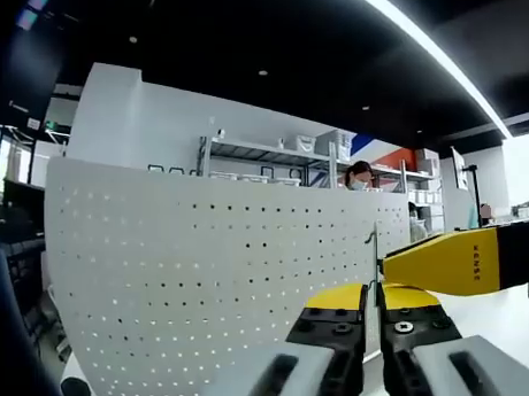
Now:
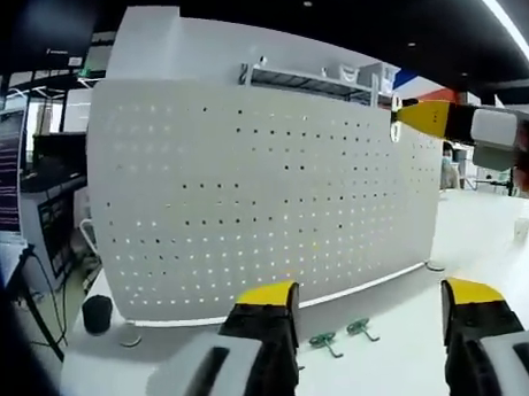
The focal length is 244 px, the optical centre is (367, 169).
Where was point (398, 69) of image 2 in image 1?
[354, 134]
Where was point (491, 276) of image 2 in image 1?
[479, 330]
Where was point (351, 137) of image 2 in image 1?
[314, 224]
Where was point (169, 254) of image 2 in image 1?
[139, 349]
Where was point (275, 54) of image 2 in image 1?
[233, 124]
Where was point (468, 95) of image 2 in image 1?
[425, 152]
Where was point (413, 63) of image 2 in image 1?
[368, 127]
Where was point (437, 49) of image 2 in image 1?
[391, 111]
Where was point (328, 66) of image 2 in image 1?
[285, 136]
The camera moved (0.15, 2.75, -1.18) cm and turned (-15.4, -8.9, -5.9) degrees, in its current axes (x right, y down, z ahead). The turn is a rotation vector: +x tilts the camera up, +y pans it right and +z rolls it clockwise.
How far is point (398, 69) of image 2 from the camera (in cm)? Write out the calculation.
In image 1: (354, 134)
Lens distortion: too large to triangulate
Depth by eye ≈ 393.9 cm
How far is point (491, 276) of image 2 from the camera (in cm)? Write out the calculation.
In image 1: (479, 330)
Lens distortion: too large to triangulate
Depth by eye ≈ 51.4 cm
